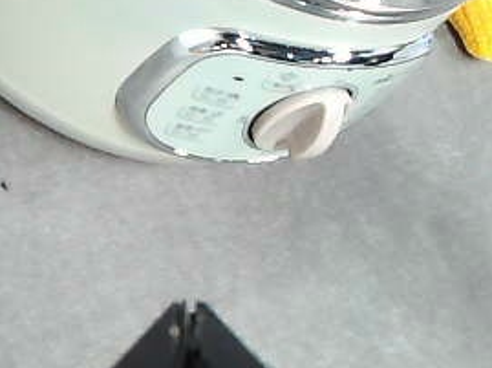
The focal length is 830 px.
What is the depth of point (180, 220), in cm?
37.2
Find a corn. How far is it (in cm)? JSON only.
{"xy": [485, 21], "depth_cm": 51.0}
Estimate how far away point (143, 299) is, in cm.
34.7
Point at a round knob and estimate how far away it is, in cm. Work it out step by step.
Pixel: (302, 125)
Edge pixels: (253, 123), (342, 123)
Span in the image = 342 - 253 = 89 px
Actual span ≈ 3.3 cm
Depth = focal length * actual span / span in the image = 830 * 3.3 / 89 = 30.8 cm
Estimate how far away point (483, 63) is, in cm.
53.1
